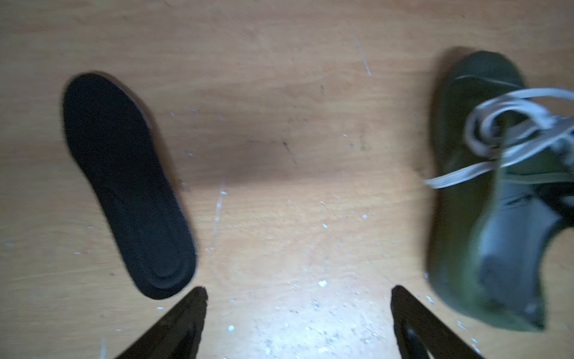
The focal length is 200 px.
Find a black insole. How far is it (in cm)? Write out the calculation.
Location: (124, 187)
Edges: (82, 73), (182, 289)
Size in the image = √((182 - 82)² + (289 - 73)²) = 238 px
Actual size ≈ 23.8 cm
Distance from the camera = focal length · actual size / size in the image = 200 · 23.8 / 238 = 20.0 cm
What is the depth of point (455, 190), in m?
0.21
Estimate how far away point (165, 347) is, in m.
0.07
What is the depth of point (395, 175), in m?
0.23
